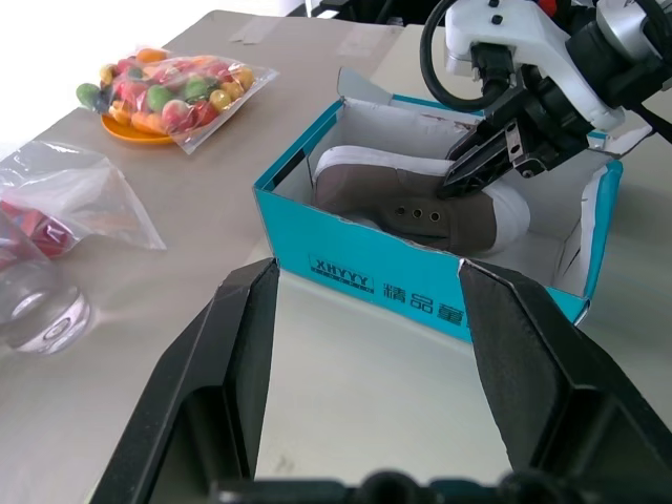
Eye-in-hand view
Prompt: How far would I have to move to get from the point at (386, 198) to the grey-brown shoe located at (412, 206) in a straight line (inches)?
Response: ~0.7 inches.

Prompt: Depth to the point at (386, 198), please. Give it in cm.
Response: ~26.8 centimetres.

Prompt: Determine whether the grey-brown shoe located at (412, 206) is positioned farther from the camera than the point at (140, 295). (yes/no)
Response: No.

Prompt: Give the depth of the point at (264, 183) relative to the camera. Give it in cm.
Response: ~25.8 centimetres.

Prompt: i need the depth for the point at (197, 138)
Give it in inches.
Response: ~16.0 inches.

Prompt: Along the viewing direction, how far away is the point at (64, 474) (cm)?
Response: ~24.3 centimetres.

